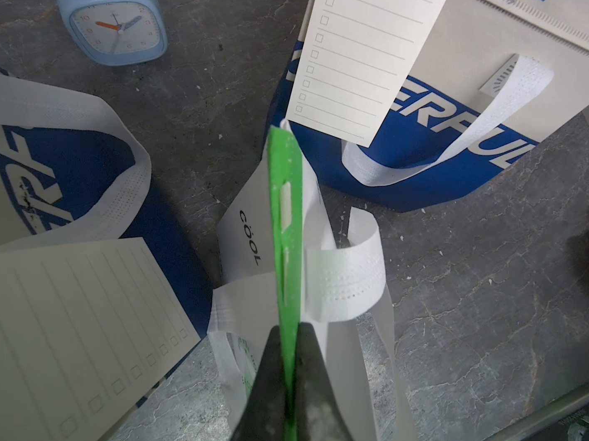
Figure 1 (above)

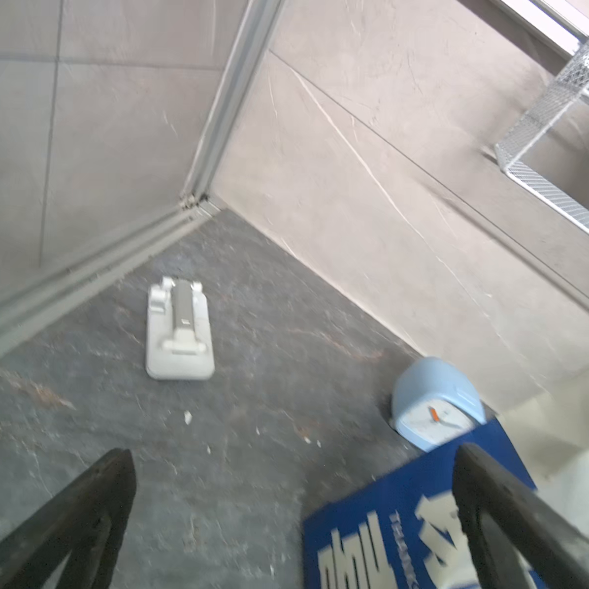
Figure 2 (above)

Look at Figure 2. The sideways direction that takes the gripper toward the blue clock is right.
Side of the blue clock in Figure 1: left.
